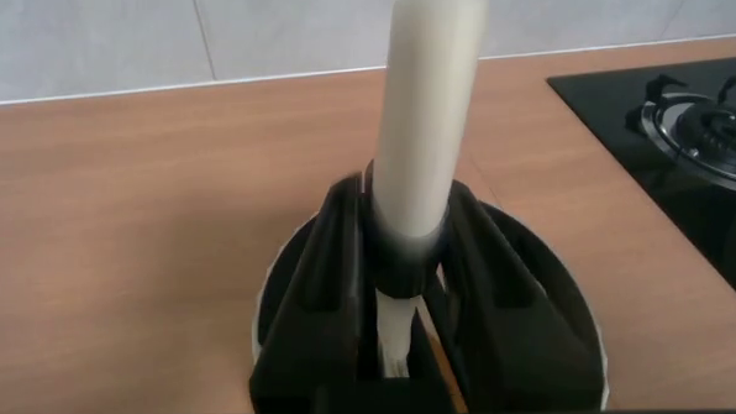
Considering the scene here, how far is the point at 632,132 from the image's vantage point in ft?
1.872

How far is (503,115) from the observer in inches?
22.47

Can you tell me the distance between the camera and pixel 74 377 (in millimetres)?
307

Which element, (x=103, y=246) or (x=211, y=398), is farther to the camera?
(x=103, y=246)

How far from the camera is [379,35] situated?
1.974 feet

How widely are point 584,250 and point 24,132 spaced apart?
25.81 inches

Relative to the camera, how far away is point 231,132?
49.9cm

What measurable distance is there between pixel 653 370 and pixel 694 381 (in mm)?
36

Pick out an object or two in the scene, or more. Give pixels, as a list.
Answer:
- cream-handled utensil (426,116)
- black slotted lid (537,289)

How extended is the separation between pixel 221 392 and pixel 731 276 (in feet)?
1.718

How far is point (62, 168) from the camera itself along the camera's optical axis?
0.440m

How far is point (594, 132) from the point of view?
0.566m

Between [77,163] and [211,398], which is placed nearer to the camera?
[211,398]

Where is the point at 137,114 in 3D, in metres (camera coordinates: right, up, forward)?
(-0.293, 0.118, 0.506)

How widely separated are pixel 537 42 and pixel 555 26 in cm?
3.8

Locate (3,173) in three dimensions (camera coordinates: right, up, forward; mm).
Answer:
(-394, 36, 428)

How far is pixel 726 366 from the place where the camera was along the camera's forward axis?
14.25 inches

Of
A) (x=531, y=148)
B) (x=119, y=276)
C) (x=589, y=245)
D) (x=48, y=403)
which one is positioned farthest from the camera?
(x=531, y=148)
